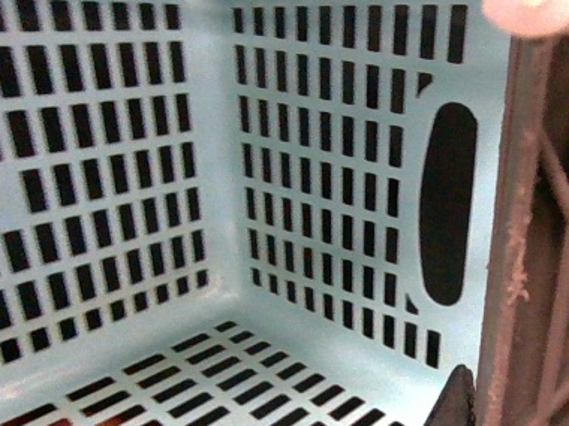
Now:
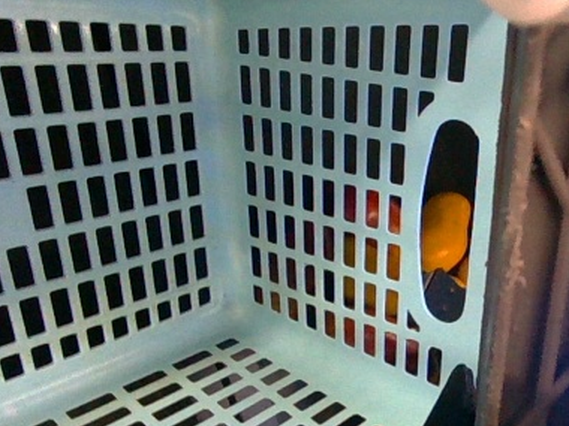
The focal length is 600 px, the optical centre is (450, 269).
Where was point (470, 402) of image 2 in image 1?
on the gripper
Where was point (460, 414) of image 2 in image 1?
on the gripper
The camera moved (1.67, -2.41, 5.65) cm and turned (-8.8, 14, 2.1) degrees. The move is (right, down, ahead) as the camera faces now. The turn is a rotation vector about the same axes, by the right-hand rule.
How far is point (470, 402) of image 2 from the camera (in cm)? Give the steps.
Match in image 1: it moves with the camera, so can't triangulate
Estimated depth ~ 8.3 cm
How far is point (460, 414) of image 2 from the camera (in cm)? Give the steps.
Match in image 1: it moves with the camera, so can't triangulate
Estimated depth ~ 8.0 cm
